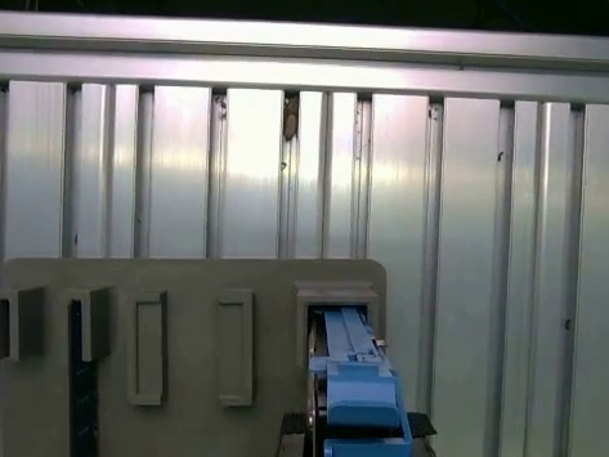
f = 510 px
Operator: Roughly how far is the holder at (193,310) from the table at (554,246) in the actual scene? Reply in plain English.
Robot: The distance is about 20.3 cm.
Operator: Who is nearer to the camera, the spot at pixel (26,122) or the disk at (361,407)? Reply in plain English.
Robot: That's the disk at (361,407).
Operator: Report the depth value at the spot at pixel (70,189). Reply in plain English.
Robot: Its depth is about 28.7 cm.
